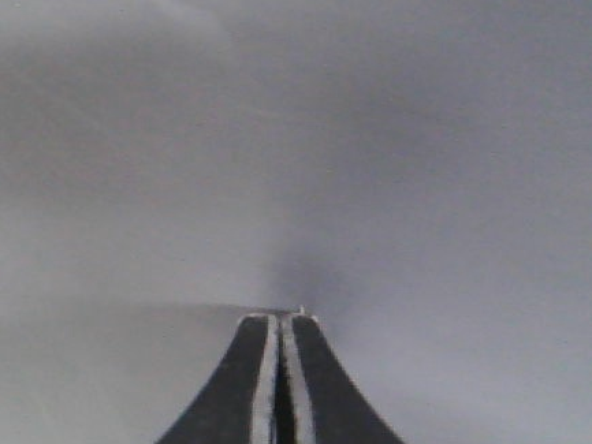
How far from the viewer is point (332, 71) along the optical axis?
98 mm

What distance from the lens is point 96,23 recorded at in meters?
0.10

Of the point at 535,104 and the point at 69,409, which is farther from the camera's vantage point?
the point at 69,409

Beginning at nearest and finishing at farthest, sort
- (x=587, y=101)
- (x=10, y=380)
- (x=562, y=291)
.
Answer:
(x=587, y=101) → (x=562, y=291) → (x=10, y=380)

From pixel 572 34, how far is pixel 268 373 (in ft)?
0.20

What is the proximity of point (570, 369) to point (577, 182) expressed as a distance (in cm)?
4.2

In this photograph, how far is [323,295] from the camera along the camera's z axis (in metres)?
0.12

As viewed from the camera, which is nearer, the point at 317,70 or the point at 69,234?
the point at 317,70

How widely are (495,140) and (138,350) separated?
84 mm

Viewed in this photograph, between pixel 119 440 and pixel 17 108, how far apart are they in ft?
0.29

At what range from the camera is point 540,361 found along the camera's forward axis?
4.98 inches

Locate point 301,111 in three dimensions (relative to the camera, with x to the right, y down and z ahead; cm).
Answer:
(0.1, -1.7, 10.2)

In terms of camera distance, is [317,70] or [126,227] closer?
[317,70]

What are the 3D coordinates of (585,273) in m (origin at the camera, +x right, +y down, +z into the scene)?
(0.047, 0.008, 0.113)

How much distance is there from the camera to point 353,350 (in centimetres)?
13.3

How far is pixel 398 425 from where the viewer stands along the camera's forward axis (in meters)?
0.15

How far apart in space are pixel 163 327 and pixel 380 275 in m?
0.05

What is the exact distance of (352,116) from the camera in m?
0.10

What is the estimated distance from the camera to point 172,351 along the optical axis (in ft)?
0.46

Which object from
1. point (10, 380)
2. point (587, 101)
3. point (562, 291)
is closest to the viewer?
point (587, 101)

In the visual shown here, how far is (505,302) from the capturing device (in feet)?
0.39

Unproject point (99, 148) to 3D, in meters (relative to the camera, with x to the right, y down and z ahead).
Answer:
(-0.033, -0.012, 0.111)

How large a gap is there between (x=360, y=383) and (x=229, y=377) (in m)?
0.05
